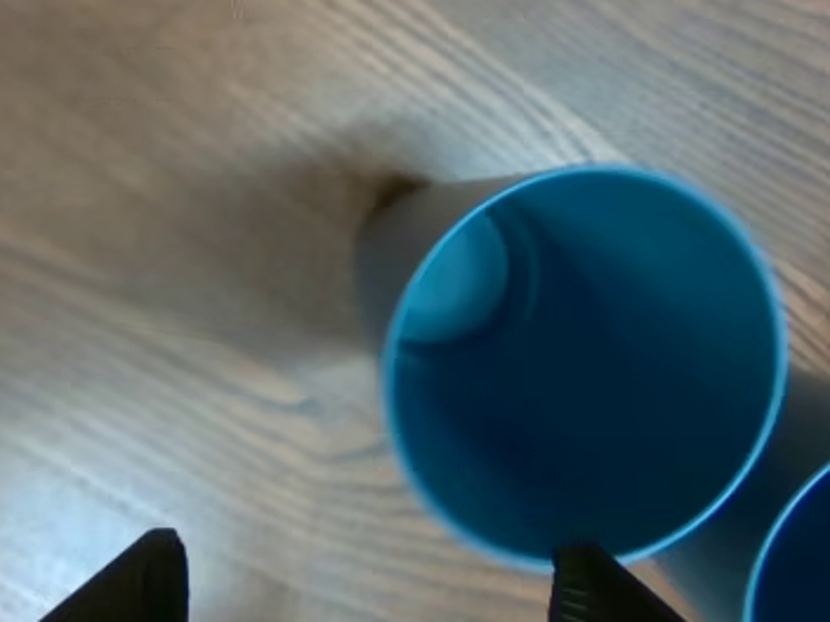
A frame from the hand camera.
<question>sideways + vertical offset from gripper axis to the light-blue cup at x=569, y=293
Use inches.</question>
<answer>right 2.8 in, down 2.0 in</answer>
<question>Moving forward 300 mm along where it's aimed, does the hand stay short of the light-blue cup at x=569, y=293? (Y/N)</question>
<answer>N</answer>
